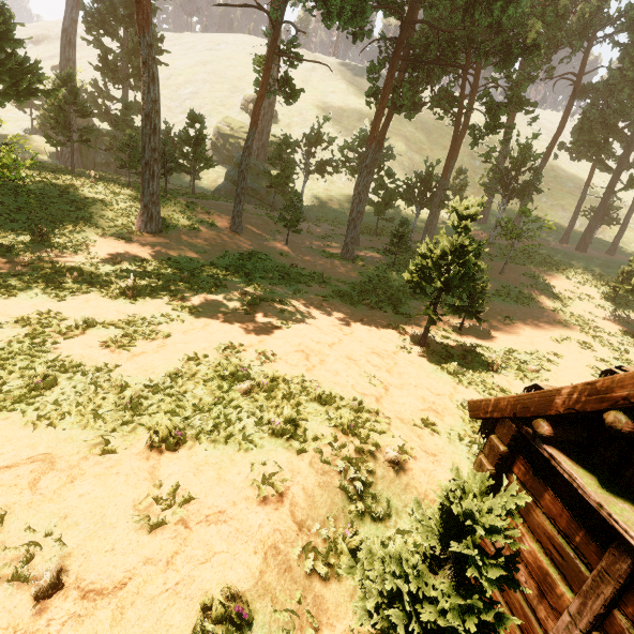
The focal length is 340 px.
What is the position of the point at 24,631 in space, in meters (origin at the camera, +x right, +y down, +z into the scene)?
(-3.38, 3.63, 3.98)

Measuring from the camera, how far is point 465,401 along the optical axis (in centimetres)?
1094

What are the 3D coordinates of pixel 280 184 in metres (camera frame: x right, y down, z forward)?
(-3.13, -11.20, 29.16)

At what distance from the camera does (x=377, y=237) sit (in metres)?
33.0

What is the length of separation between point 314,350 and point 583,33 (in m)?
35.7

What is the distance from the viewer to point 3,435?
241 inches

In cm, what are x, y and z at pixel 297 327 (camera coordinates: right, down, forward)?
(-74, 38, 1285)

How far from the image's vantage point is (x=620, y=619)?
315cm

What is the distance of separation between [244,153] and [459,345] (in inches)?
654

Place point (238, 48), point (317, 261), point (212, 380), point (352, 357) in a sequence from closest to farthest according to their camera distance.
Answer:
1. point (212, 380)
2. point (352, 357)
3. point (317, 261)
4. point (238, 48)

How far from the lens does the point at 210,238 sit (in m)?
20.5

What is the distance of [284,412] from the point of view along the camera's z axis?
7156 millimetres

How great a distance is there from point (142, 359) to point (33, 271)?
26.4 ft

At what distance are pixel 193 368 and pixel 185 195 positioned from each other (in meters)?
21.4

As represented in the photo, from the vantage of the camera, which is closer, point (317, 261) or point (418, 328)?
point (418, 328)

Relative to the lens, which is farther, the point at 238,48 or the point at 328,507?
the point at 238,48

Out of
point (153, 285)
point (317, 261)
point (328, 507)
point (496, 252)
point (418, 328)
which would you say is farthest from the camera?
point (496, 252)

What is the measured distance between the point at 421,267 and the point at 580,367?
8906 millimetres

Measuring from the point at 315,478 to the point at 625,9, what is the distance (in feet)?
128

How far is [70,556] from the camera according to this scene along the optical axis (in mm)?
4631

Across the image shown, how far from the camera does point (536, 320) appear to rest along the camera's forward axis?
2083 cm

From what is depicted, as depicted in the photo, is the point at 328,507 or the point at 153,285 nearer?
the point at 328,507

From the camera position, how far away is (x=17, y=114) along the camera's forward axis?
46.9m
